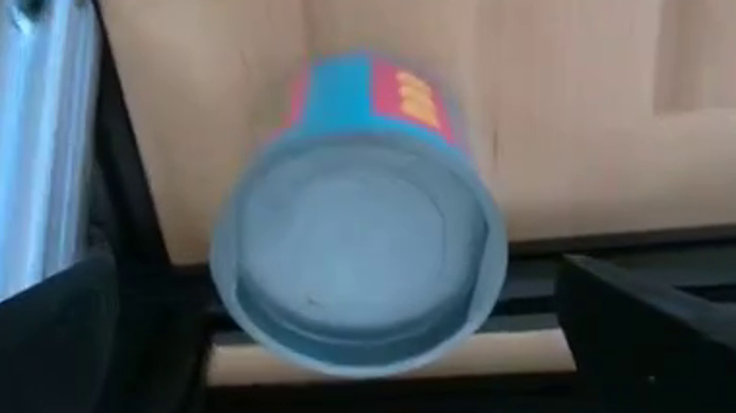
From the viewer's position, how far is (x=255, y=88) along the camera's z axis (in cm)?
17.6

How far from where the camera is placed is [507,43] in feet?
0.56

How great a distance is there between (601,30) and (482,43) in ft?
0.10

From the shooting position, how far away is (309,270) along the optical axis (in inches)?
5.61

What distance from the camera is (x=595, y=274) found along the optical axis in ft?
0.35

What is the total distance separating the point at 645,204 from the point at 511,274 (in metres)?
0.04

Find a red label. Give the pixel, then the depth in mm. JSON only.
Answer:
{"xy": [416, 99], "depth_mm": 147}

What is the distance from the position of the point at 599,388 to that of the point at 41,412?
0.270ft

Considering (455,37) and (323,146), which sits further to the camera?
(455,37)

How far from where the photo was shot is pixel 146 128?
0.18 metres

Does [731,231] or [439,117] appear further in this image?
[731,231]

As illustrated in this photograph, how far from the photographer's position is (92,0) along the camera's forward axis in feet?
0.53

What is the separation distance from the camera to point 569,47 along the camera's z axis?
173 millimetres

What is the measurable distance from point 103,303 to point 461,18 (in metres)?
0.12

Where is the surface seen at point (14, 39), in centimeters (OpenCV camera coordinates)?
(-8.7, -4.1, 14.5)

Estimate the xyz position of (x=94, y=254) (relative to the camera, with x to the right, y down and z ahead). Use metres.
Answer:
(-0.081, 0.014, 0.181)

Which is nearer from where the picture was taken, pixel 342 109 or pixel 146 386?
pixel 342 109

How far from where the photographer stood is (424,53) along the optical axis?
0.17 meters
